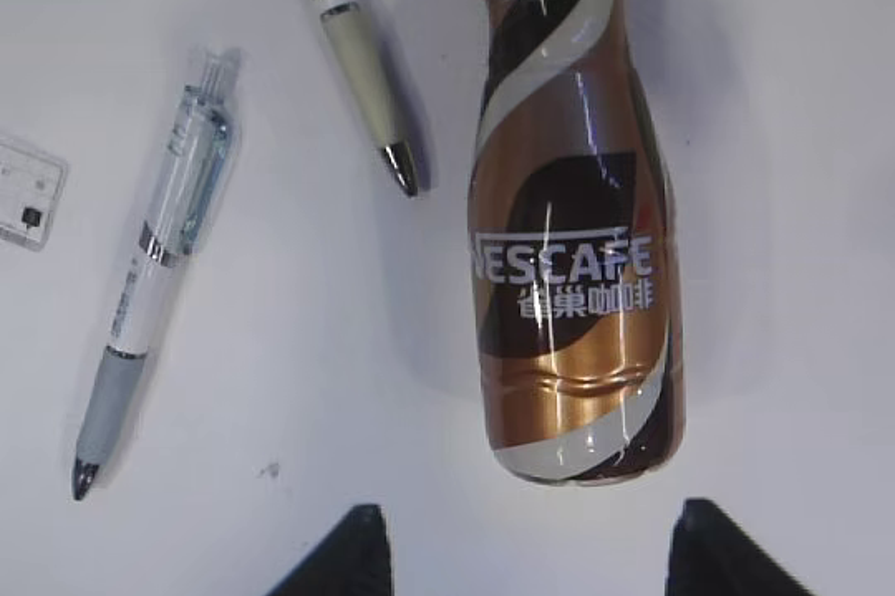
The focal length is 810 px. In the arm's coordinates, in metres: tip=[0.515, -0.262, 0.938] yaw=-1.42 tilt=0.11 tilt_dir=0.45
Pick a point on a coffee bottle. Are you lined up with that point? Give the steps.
Coffee bottle: pixel (572, 254)
Where the gripper would land: (530, 340)
Offset right in the picture: about 0.011 m
Offset up in the picture: about 0.023 m
Picture right, in the arm's axes = (cos(yaw), sin(yaw)) = (cos(-1.42), sin(-1.42)) = (0.150, -0.989)
Picture up, in the arm's axes = (-sin(yaw), cos(yaw)) = (0.989, 0.150)
Move = offset right * picture right + offset up * picture up = 0.011 * (0.150, -0.989) + 0.023 * (0.989, 0.150) = (0.024, -0.007) m
New position = tip + move = (0.515, -0.262) + (0.024, -0.007) = (0.539, -0.269) m
Length of the move = sqrt(0.024^2 + (-0.007)^2) = 0.025 m
Lined up (within 0.02 m)? 0.025 >= 0.02, so no
